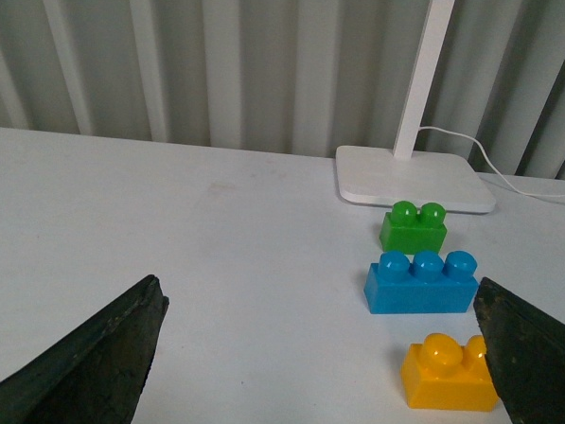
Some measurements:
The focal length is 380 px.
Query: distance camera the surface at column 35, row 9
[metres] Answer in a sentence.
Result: The distance from the camera to the surface at column 35, row 9 is 0.590 m.
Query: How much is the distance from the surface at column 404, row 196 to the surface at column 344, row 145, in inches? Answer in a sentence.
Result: distance from the surface at column 404, row 196 to the surface at column 344, row 145 is roughly 7.8 in
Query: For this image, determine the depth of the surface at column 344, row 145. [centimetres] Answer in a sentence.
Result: From where the picture was taken, the surface at column 344, row 145 is about 67.0 cm away.
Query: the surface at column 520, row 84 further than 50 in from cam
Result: no
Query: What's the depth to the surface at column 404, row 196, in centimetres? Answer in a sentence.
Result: Measured from the camera, the surface at column 404, row 196 is 50.5 cm away.
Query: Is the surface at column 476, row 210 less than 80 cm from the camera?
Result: yes
